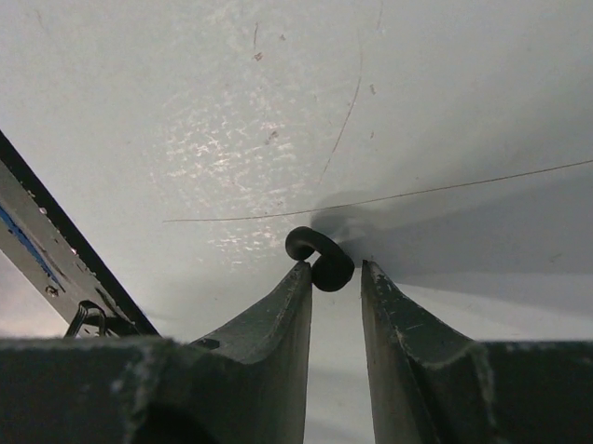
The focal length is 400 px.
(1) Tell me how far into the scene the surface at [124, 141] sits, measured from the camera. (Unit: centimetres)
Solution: 18.4 cm.
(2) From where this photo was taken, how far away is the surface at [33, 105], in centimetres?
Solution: 20.6 cm.
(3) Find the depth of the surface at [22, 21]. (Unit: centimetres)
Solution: 17.3 cm.
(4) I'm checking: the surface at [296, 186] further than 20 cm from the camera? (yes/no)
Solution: No.
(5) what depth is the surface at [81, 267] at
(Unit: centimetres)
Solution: 29.9 cm.
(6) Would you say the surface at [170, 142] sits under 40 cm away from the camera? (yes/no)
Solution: Yes.
